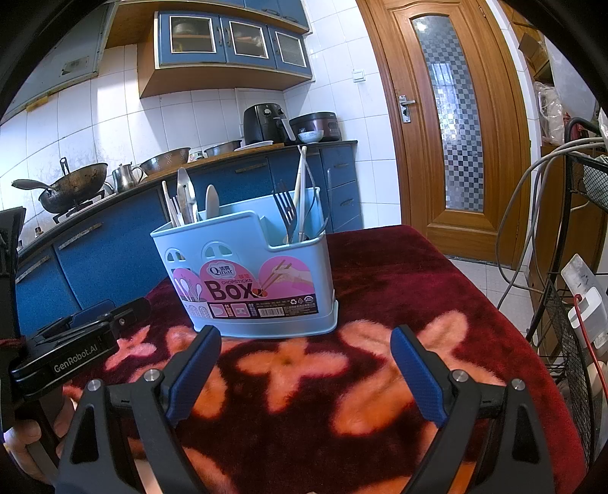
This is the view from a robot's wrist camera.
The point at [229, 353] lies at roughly 22.5 cm from the camera.
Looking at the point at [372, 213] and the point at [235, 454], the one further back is the point at [372, 213].
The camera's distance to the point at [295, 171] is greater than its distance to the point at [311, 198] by 80.0 cm.
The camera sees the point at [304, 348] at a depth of 21.8 cm.
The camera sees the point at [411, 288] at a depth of 27.4 cm.
